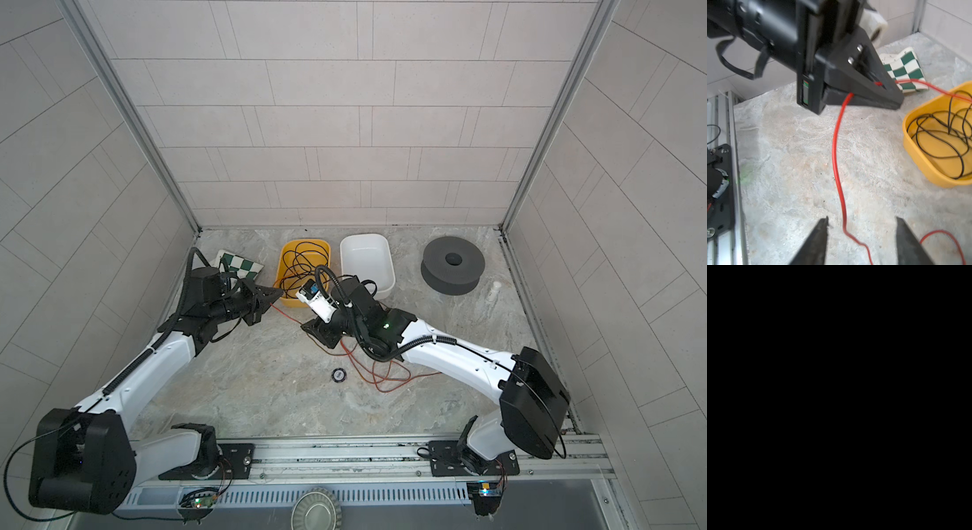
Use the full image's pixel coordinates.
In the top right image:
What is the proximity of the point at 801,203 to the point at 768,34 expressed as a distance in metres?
0.270

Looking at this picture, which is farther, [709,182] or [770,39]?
[709,182]

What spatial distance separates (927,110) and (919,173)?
0.439 feet

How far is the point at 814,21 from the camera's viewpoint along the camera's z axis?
0.107m

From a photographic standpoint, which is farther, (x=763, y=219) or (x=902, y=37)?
(x=902, y=37)

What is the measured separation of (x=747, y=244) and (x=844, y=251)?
0.181 meters

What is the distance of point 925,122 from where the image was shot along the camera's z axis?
33.6cm

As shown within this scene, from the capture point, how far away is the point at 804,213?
294 millimetres

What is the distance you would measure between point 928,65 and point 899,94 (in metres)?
0.420

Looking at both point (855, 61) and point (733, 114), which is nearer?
point (855, 61)

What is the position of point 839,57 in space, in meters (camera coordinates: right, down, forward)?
(0.001, -0.057, 0.127)

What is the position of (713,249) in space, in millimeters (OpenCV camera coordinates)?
(-224, 198, 290)

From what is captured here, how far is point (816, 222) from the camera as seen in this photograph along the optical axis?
281mm

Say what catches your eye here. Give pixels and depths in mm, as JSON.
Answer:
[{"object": "green-and-white checkered cloth", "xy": [906, 66], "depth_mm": 444}]

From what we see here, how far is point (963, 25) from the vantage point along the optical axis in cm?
44.5

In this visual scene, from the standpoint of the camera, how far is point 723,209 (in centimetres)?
32.5

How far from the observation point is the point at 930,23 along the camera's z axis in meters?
0.556

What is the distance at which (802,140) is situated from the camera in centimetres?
39.1
